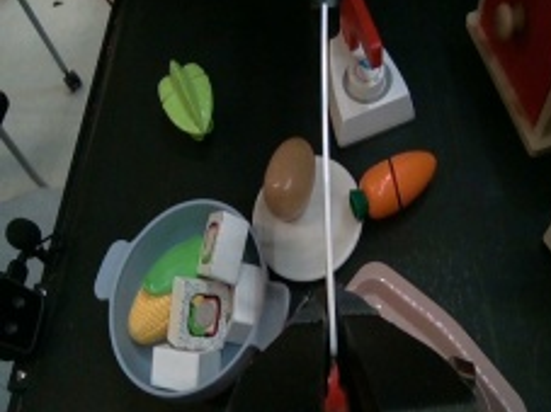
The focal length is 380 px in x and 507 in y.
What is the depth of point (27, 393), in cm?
32.1
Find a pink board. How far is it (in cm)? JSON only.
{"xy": [433, 313], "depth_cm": 29.1}
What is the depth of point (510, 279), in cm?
30.3
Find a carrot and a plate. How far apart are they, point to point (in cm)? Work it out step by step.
Carrot: pixel (396, 182), depth ≈ 31.9 cm
Plate: pixel (297, 248), depth ≈ 33.6 cm
Offset across the image ≈ 9.3 cm
Depth offset = 33.6 - 31.9 = 1.7 cm
Total distance = √(offset across the image² + depth offset²) = √(9.3² + 1.7²) = 9.5 cm
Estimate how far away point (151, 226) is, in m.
0.305
